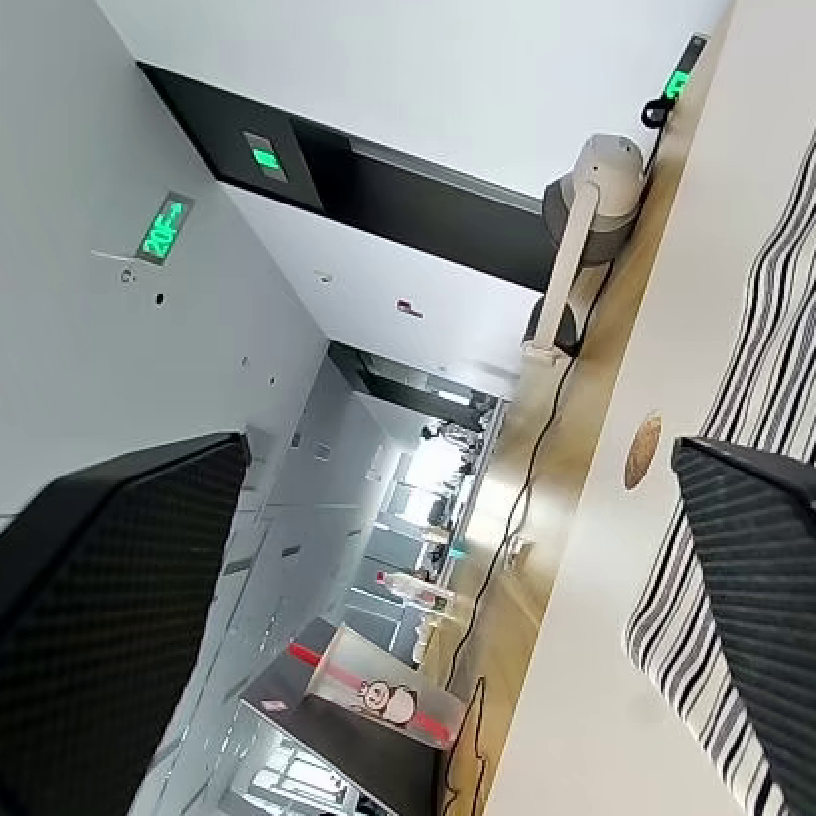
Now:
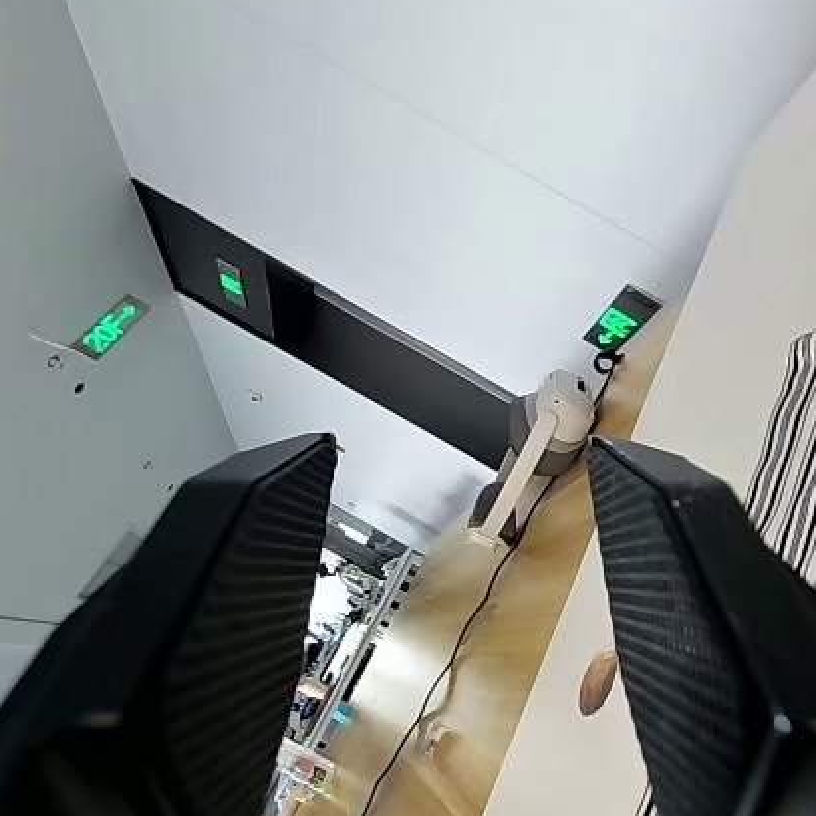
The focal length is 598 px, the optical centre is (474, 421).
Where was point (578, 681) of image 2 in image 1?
[624, 459]
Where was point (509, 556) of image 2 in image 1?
[571, 367]
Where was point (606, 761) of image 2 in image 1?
[646, 530]
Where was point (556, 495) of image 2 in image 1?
[613, 284]
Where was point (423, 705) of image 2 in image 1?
[508, 526]
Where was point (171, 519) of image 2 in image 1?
on the gripper
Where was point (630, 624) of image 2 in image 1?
on the gripper
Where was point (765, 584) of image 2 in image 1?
on the gripper
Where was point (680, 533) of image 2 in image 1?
on the gripper
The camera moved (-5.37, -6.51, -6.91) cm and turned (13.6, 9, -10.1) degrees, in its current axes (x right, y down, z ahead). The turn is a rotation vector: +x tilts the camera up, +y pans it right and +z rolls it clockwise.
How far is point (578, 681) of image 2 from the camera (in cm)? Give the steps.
Match in image 1: (624, 459)
Lens distortion: small
Corrected for the turn = (624, 459) rotated by (-13.6, -9, 10.1) degrees = (510, 622)
Parallax in x = 510 - 578 = -68 px
Pixels from centre = 510 - 474 = 36 px
Depth = (focal length * move right - pixels from centre * move ahead) / parallax = (598 * (-5.37) - 36 * (-6.91)) / (-68) = (-3211.26 - (-248.76)) / (-68) = -2962.5 / (-68) = 43.6 cm
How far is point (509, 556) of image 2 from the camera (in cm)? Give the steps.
Match in image 1: (571, 367)
Lens distortion: small
Corrected for the turn = (571, 367) rotated by (-13.6, -9, 10.1) degrees = (472, 519)
Parallax in x = 472 - 509 = -37 px
Pixels from centre = 472 - 474 = -2 px
Depth = (focal length * move right - pixels from centre * move ahead) / parallax = (598 * (-5.37) - (-2) * (-6.91)) / (-37) = (-3211.26 - 13.82) / (-37) = -3225.08 / (-37) = 87.2 cm
